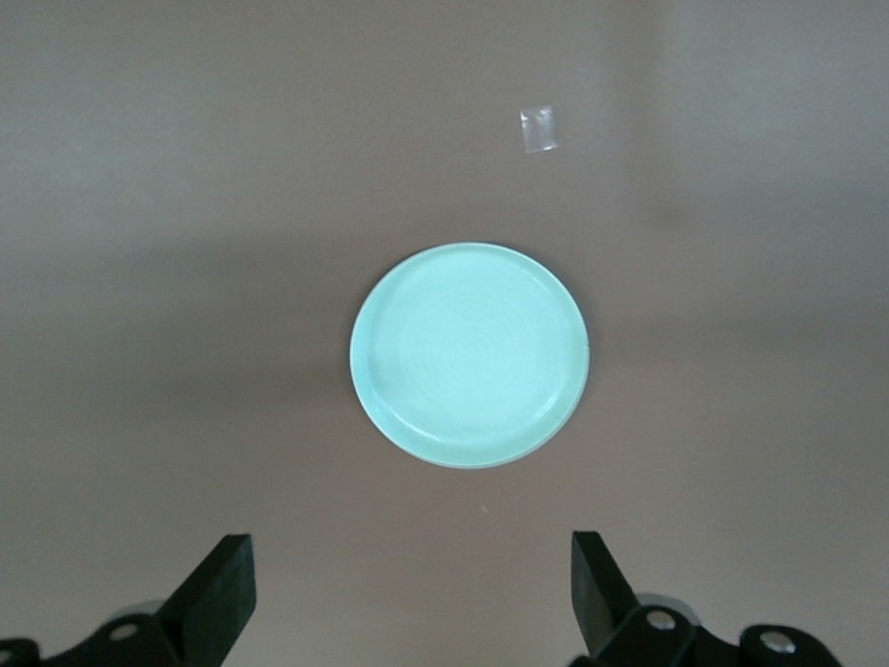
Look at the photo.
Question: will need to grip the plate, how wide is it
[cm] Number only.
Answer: 18.8

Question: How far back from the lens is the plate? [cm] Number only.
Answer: 42.9

